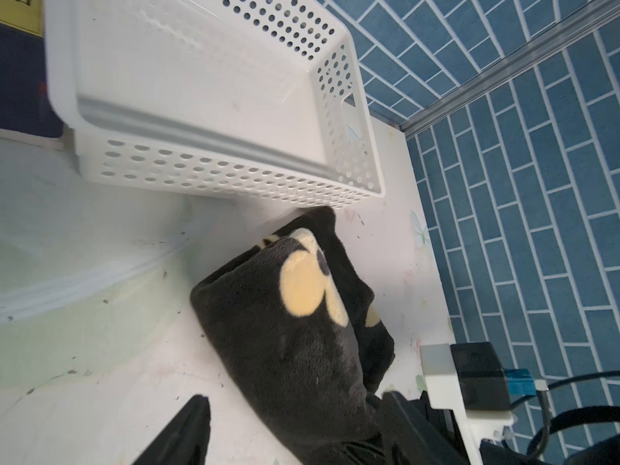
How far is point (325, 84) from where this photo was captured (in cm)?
41.4

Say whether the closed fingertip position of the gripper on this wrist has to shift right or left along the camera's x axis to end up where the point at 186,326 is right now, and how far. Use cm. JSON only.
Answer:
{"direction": "left", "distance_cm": 10.8}

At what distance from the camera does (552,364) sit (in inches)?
21.59

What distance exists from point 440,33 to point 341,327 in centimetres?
52.3

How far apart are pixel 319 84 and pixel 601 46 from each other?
0.50 m

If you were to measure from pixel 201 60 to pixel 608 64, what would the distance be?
26.11 inches

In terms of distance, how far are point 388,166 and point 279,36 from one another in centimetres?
32.0

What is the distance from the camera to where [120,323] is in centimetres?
19.6

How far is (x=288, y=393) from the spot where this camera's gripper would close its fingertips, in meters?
0.12

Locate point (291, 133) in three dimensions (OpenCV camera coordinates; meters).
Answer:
(-0.028, -0.131, 0.375)

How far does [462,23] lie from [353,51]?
0.764 feet

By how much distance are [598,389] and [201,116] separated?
2.618ft

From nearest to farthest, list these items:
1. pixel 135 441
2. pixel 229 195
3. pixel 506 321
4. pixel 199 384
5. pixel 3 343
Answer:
pixel 3 343
pixel 135 441
pixel 199 384
pixel 229 195
pixel 506 321

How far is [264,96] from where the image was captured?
353 mm

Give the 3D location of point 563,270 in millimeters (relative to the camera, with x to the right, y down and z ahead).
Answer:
(496, 70, 530)

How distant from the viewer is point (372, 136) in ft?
1.21

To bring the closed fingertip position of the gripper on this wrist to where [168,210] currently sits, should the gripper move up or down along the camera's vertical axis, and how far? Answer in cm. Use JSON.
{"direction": "up", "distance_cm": 7.2}

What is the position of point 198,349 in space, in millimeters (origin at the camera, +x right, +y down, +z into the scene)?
(-102, 100, 230)

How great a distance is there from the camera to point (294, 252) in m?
0.19

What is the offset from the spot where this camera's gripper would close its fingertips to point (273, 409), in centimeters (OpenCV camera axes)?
(-2.6, 7.9, 10.9)

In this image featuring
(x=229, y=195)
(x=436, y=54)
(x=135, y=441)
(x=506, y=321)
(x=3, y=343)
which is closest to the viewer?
(x=3, y=343)

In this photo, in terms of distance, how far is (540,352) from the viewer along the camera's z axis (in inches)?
22.08

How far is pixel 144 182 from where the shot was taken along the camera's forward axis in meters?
0.22

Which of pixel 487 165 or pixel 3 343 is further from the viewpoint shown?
pixel 487 165

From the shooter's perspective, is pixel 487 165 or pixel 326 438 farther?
pixel 487 165

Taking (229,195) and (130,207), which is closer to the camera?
(130,207)

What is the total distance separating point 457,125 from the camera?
2.107 feet
